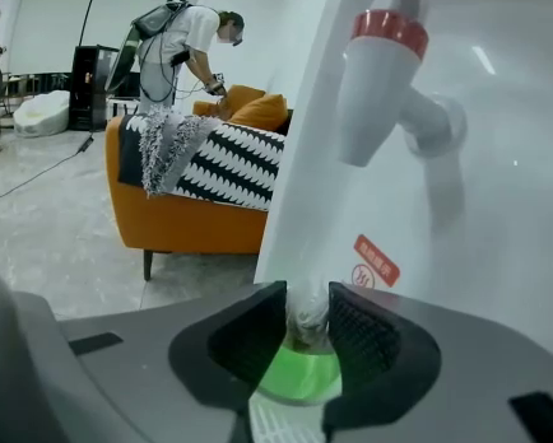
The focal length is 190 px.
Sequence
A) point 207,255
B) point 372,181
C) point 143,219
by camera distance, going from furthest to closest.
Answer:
point 207,255, point 143,219, point 372,181

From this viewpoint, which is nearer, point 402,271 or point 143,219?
point 402,271

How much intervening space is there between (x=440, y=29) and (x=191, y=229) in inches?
24.04

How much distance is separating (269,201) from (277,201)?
36.2 cm

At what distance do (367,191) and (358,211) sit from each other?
1.4 centimetres

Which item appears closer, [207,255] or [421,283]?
[421,283]

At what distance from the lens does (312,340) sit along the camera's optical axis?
105 mm

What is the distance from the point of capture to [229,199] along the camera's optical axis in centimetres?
48.3

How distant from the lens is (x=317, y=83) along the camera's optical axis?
9.6 cm

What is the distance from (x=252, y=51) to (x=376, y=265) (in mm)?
2841

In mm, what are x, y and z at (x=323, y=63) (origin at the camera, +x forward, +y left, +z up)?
(90, -25, 95)

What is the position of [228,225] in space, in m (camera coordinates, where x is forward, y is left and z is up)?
(0.567, 0.139, -0.014)

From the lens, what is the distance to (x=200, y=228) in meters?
0.555

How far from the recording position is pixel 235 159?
0.452 metres

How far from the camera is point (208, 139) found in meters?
0.422

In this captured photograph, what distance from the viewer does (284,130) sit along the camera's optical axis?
2.304 feet

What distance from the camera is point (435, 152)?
6.1 cm
